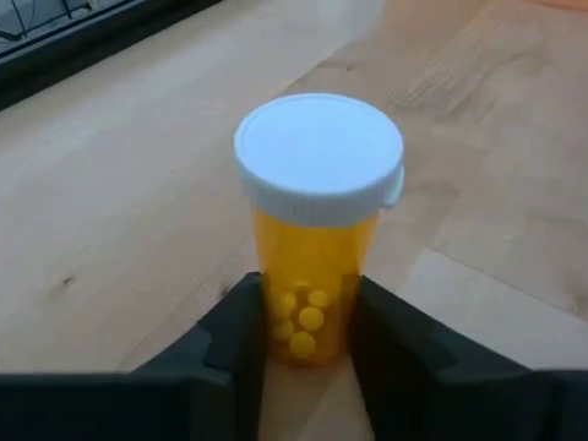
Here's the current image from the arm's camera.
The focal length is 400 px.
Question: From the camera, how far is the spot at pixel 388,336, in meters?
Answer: 0.075 meters.

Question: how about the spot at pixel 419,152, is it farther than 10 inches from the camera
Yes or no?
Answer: No.

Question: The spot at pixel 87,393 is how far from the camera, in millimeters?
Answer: 34 millimeters.

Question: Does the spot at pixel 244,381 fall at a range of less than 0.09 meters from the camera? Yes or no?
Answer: Yes.

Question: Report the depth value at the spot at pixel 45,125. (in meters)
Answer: 0.161 meters.

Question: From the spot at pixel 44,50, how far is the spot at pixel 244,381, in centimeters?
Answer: 20.6 centimeters.

